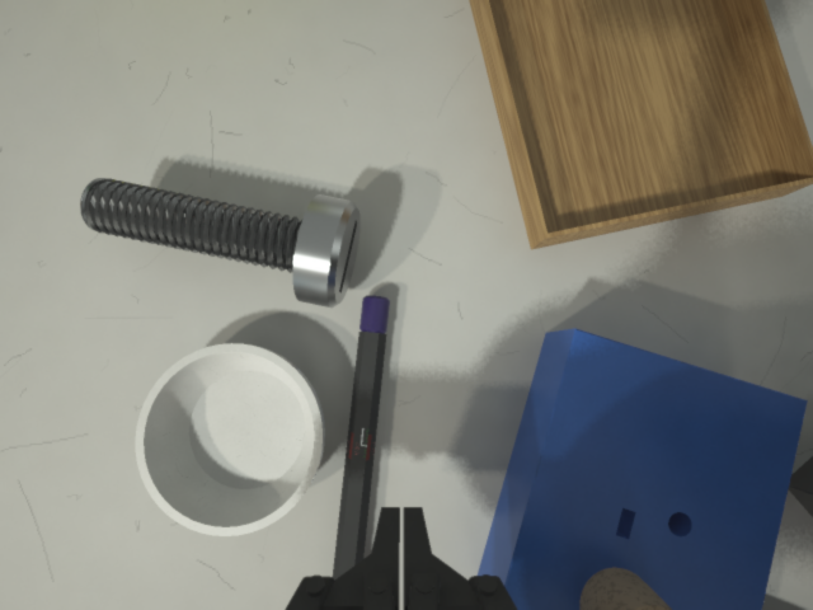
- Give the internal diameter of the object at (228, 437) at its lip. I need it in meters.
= 0.058
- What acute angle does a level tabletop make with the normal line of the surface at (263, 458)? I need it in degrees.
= 90
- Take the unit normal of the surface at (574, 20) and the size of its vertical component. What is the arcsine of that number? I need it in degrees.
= 90
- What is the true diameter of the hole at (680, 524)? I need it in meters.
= 0.007
